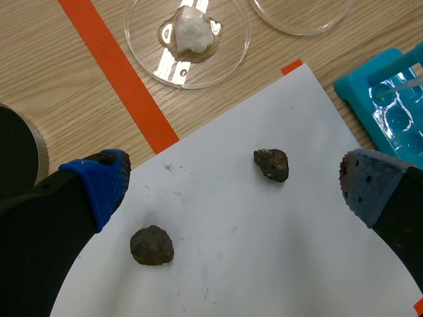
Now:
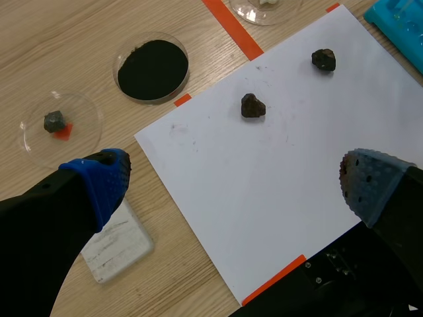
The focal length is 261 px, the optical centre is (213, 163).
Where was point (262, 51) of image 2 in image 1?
[177, 138]
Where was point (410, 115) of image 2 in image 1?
[385, 249]
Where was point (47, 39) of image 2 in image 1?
out of view
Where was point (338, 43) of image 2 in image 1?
[296, 129]
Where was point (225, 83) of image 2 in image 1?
hidden
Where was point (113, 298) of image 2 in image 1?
out of view
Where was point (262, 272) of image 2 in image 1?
out of view
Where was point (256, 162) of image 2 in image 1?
out of view
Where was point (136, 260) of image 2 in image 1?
out of view
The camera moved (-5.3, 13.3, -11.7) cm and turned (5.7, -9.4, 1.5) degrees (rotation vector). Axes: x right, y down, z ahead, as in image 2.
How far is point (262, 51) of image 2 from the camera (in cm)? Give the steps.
Match in image 1: (177, 138)
Lens distortion: small
With the camera's turn undone = (177, 138) rotated by (-5.7, 9.4, -1.5) degrees = (220, 165)
Disparity in y = 165 - 51 = 114 px
Pixels from centre = 165 - 163 = 2 px
Depth = (focal length · move down - pixels from centre · move ahead) / disparity = (261 · 13.3 - 2 · (-11.7)) / 114 = (3471.3 - (-23.4)) / 114 = 3494.7 / 114 = 30.7 cm
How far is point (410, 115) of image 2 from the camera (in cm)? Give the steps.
Match in image 1: (385, 249)
Lens distortion: small
With the camera's turn undone = (385, 249) rotated by (-5.7, 9.4, -1.5) degrees = (467, 288)
Disparity in y = 288 - 115 = 173 px
Pixels from centre = 288 - 163 = 125 px
Depth = (focal length · move down - pixels from centre · move ahead) / disparity = (261 · 13.3 - 125 · (-11.7)) / 173 = (3471.3 - (-1462.5)) / 173 = 4933.8 / 173 = 28.5 cm
